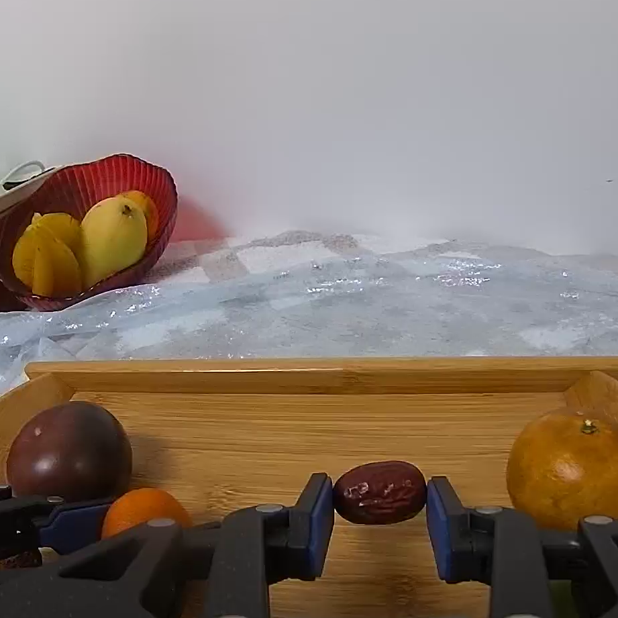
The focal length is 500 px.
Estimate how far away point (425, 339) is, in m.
0.333
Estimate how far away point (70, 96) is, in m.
0.508
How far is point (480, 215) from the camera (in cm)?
53.7
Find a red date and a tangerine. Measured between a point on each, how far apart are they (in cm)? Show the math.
Red date: at (379, 493), depth: about 13.6 cm
Tangerine: at (574, 468), depth: about 16.5 cm
Gap across the image: about 6.9 cm
Depth gap = 16.5 - 13.6 = 2.9 cm
Straight-line distance = sqrt(gap across the image^2 + depth gap^2) = sqrt(6.9^2 + 2.9^2) = 7.5 cm
